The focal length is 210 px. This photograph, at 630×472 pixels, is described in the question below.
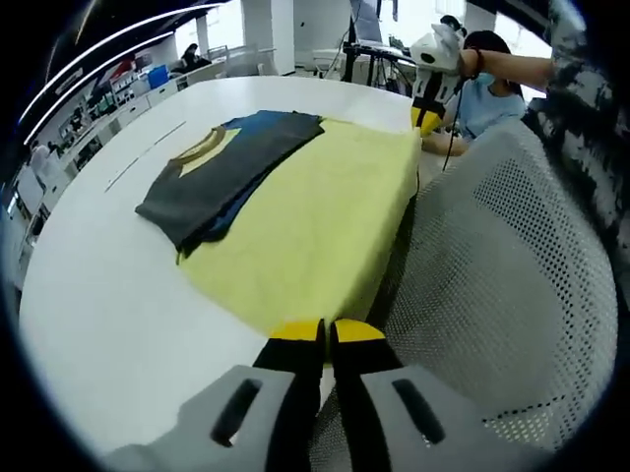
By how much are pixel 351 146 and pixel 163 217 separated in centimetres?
29.3

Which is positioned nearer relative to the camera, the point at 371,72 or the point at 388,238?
the point at 388,238

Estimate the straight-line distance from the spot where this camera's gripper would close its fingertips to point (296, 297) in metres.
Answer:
0.05

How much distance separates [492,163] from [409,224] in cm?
11.6

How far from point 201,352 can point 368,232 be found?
0.583 ft

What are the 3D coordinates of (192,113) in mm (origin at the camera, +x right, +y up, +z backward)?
(-391, 352, -450)

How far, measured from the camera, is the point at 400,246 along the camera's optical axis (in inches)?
8.20

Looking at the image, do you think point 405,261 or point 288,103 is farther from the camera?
point 288,103

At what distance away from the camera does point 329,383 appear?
13.1 cm

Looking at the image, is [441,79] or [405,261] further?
[441,79]

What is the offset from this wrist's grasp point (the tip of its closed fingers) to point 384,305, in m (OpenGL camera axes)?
(0.057, -0.015, -0.050)

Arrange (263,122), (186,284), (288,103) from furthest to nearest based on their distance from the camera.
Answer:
(288,103) > (263,122) > (186,284)

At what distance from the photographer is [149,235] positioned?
0.20 m

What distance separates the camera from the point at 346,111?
40.2 centimetres

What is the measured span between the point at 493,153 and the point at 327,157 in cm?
21.9

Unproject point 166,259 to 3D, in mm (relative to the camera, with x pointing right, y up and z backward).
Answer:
(-180, -31, -186)

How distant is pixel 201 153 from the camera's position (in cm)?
29.8

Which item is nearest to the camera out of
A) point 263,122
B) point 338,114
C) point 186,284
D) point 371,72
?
point 186,284

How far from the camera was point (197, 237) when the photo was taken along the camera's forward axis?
20.1cm

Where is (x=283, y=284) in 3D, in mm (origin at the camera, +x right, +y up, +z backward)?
(-36, -47, -179)

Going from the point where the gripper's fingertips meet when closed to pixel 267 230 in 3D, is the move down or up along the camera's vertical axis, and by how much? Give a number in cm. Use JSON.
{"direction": "up", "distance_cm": 5.2}

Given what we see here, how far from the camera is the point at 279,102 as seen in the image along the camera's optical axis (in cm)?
43.8

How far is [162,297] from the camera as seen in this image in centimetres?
16.2

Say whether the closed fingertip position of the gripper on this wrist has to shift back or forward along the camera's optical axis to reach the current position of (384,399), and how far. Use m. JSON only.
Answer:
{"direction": "back", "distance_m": 0.078}

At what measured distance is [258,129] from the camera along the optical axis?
0.34m

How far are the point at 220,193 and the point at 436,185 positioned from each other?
0.859 feet

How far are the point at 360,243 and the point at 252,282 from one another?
10.4 centimetres
